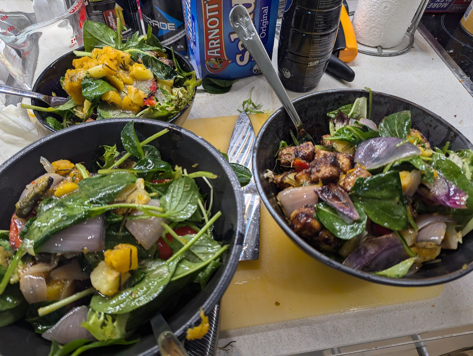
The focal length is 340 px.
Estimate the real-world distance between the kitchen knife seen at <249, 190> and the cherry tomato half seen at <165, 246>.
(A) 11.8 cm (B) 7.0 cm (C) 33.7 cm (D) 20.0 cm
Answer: (A) 11.8 cm
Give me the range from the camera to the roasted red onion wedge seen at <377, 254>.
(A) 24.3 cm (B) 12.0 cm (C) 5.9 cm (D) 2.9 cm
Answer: (A) 24.3 cm
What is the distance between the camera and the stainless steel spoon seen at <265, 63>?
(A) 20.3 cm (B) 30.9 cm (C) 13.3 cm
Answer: (B) 30.9 cm
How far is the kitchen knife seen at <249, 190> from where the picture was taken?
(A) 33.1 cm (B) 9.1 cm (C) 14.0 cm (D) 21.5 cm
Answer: (A) 33.1 cm
